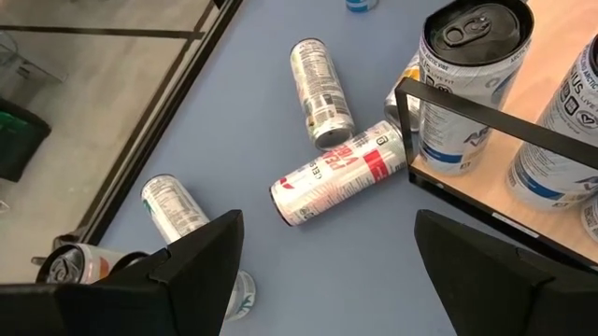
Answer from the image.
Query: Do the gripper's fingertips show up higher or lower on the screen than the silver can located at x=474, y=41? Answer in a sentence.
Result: In the image, the gripper's fingertips appear lower than the silver can located at x=474, y=41.
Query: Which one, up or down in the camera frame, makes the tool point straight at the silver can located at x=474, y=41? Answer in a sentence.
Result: To point right at the silver can located at x=474, y=41, the image-frame shift for the gripper is up.
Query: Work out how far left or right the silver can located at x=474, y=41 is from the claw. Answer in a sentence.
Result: The lateral offset of the silver can located at x=474, y=41 from the gripper fingertips is 8.2 cm to the right.
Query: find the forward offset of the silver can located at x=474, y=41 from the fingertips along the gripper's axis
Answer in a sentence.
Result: Ignoring sideways offset, the silver can located at x=474, y=41 is ahead of the fingertips along the approach axis by 7.8 cm.
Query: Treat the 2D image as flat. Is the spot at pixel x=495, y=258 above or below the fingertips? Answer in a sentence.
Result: In the 2D image, the spot at pixel x=495, y=258 is below the fingertips.
